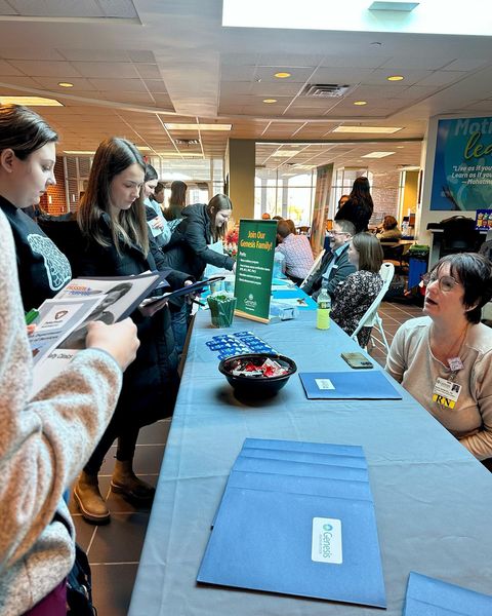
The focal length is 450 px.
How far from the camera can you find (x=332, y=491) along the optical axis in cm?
89

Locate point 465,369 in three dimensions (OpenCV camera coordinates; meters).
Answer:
(0.75, 0.21, 1.53)

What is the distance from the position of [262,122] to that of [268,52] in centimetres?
395

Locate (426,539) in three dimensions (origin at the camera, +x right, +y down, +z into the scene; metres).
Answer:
(0.32, 0.41, 0.79)

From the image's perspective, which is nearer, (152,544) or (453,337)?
(152,544)

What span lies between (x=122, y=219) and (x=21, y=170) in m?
0.55

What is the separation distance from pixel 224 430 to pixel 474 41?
15.0ft

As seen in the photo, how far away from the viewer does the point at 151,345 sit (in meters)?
1.80

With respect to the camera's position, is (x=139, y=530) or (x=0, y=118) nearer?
(x=0, y=118)

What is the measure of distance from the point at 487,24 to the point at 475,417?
13.2 feet

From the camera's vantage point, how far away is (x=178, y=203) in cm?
562

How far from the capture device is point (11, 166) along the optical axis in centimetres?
135

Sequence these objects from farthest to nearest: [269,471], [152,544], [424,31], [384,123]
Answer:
[384,123] > [424,31] > [269,471] > [152,544]

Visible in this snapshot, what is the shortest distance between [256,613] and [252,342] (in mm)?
1283

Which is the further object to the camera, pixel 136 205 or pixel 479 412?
pixel 136 205

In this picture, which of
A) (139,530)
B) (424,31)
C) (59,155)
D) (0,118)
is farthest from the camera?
(59,155)

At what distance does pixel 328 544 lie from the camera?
0.75 m

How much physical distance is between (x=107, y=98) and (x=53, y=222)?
18.8 ft

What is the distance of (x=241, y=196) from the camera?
34.8ft

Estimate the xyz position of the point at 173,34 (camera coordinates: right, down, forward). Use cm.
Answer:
(-67, -251, 412)

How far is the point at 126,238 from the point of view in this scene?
180 cm

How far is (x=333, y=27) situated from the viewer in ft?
12.9

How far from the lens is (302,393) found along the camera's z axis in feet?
4.64
